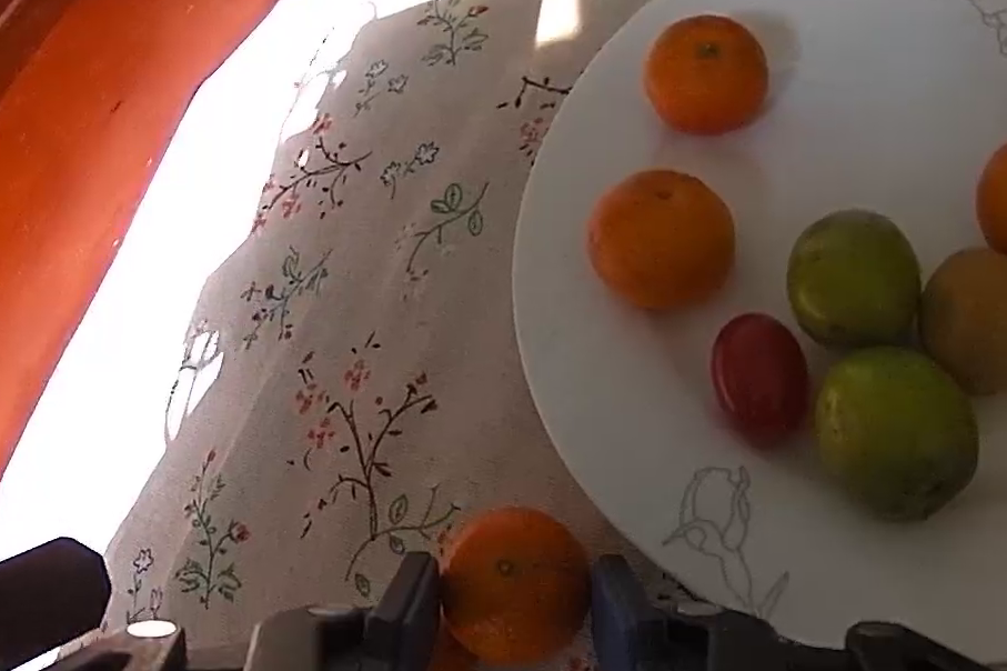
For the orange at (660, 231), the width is 33 millimeters.
